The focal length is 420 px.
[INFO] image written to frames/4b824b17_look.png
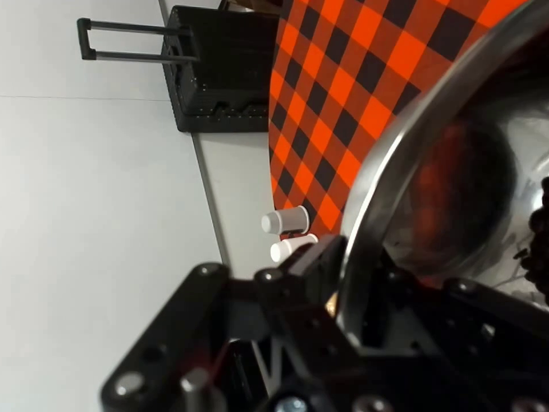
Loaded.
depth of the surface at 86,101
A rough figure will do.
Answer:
Depth: 1.6 metres.
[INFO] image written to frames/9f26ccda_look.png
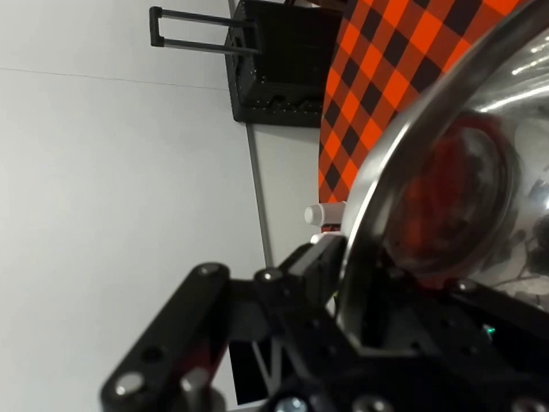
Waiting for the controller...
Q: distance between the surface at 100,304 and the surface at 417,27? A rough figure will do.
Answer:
Just about 1.2 metres.
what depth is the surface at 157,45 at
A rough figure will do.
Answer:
It's about 1.7 metres away.
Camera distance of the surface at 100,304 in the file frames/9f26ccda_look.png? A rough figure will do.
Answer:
The depth is 1.4 metres.
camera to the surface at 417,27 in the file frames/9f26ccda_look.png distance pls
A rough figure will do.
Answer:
Somewhere near 0.6 metres.
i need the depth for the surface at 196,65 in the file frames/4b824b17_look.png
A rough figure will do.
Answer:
Roughly 1.6 metres.
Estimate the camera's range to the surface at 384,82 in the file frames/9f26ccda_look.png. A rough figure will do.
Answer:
It's about 0.6 metres away.
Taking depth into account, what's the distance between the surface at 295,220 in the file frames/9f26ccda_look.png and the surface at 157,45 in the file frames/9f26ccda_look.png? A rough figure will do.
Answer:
Around 0.9 metres.
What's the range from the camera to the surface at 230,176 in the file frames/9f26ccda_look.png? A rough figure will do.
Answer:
Somewhere near 1.7 metres.
